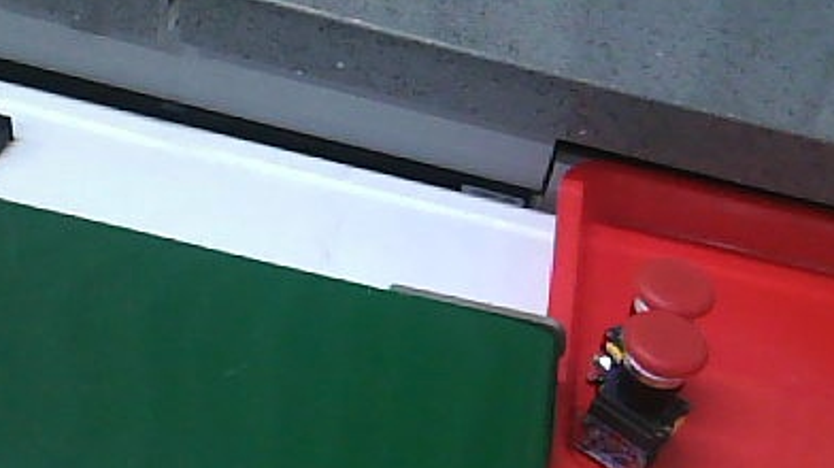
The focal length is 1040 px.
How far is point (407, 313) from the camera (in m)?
0.441
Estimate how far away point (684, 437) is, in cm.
51.2
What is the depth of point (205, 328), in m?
0.414
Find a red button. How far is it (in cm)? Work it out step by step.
Pixel: (671, 286)
Endpoints: (638, 280), (713, 293)
Size in the image = sqrt((713 - 638)^2 + (293 - 280)^2) = 76 px
Real size ≈ 3.4 cm
Distance from the camera = focal length * real size / size in the image = 1040 * 3.4 / 76 = 46.5 cm
